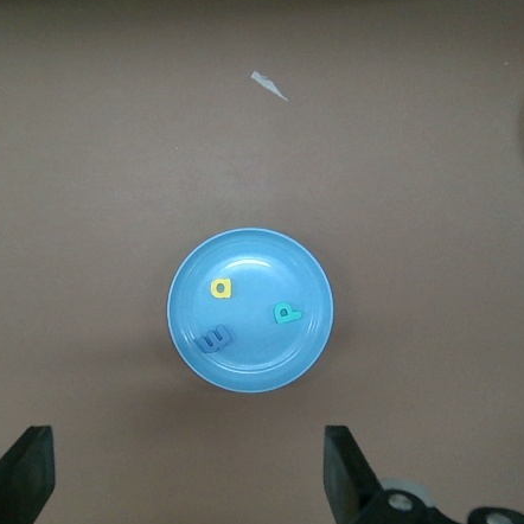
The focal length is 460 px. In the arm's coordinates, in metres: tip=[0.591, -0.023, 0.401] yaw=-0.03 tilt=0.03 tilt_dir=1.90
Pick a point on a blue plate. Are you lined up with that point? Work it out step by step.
Blue plate: at (251, 305)
Spot straight below the gripper: (215, 293)
Offset right in the picture ≈ 0.044 m
Offset up in the picture ≈ -0.016 m
Picture right, in the arm's axes = (cos(yaw), sin(yaw)) = (cos(-0.03), sin(-0.03)) = (1.000, -0.030)
Picture up, in the arm's axes = (-sin(yaw), cos(yaw)) = (0.030, 1.000)
Move = offset right × picture right + offset up × picture up = 0.044 × (1.000, -0.030) + (-0.016) × (0.030, 1.000) = (0.044, -0.017) m
New position = tip + move = (0.591, -0.023) + (0.044, -0.017) = (0.635, -0.040) m
Length of the move = √(0.044² + (-0.017)²) = 0.047 m
Lined up (within 0.02 m)? 0.047 ≥ 0.02, so no
